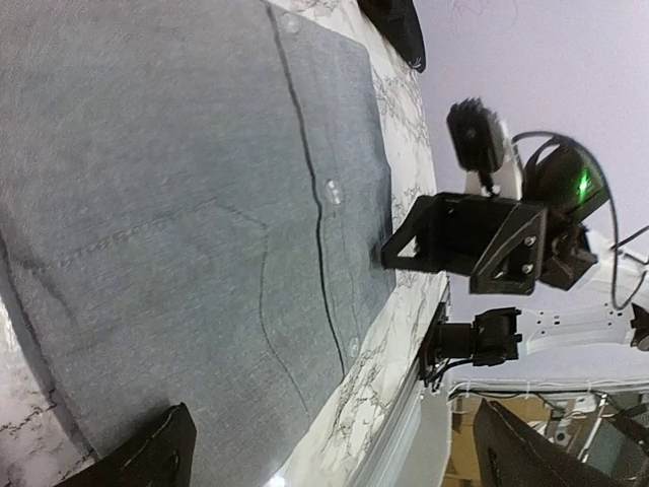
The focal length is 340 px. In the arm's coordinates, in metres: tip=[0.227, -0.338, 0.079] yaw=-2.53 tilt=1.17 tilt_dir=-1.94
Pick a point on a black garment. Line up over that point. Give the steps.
Black garment: at (395, 19)
Where the gripper would land: (189, 391)
Offset right in the picture ≈ 0.246 m
Offset up in the picture ≈ 0.371 m
Picture right, in the arm's axes = (cos(yaw), sin(yaw)) = (cos(-2.53), sin(-2.53)) = (-0.819, -0.574)
Picture up, in the arm's axes = (-sin(yaw), cos(yaw)) = (0.574, -0.819)
Move = offset right × picture right + offset up × picture up = 0.246 × (-0.819, -0.574) + 0.371 × (0.574, -0.819) = (0.011, -0.445) m
New position = tip + move = (0.227, -0.338) + (0.011, -0.445) = (0.238, -0.783) m
Distance to move = √(0.011² + (-0.445)²) = 0.445 m
Lined up already (within 0.02 m)? 0.445 ≥ 0.02, so no
